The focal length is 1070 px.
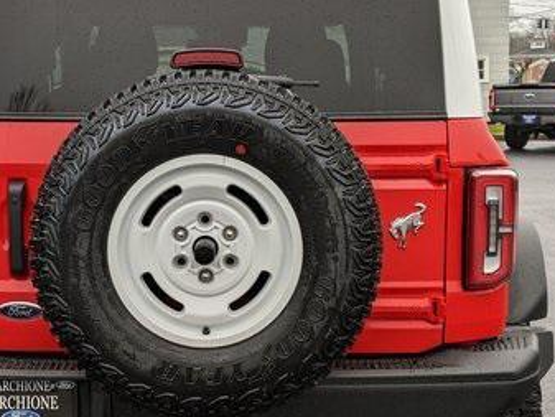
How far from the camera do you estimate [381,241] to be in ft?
9.60

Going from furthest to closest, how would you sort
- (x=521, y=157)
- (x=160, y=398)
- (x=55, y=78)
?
(x=521, y=157) > (x=55, y=78) > (x=160, y=398)

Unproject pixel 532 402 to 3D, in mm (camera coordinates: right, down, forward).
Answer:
(835, 638, 3543)

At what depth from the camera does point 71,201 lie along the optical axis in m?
2.79

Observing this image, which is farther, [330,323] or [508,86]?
[508,86]

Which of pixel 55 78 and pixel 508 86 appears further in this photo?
pixel 508 86

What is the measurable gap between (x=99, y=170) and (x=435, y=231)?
1056 millimetres

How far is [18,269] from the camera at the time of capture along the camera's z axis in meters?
3.15

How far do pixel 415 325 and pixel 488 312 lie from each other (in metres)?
0.24

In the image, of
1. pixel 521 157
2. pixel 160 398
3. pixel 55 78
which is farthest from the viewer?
pixel 521 157

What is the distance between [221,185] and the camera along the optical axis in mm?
2839

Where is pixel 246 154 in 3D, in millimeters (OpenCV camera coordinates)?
(-82, -142, 2802)

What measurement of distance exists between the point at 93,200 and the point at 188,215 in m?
0.26

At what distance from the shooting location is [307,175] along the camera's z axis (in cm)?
281

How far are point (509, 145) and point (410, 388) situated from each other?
22.2 m

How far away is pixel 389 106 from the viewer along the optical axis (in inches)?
131

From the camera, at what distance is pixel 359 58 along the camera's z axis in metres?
3.37

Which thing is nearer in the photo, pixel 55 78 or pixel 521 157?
pixel 55 78

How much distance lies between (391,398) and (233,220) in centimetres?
72

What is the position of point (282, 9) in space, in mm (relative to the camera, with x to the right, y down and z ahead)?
(14, -630, 3405)

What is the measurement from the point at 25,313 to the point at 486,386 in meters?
1.38

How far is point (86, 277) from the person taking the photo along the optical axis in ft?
9.21

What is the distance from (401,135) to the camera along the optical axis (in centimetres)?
323
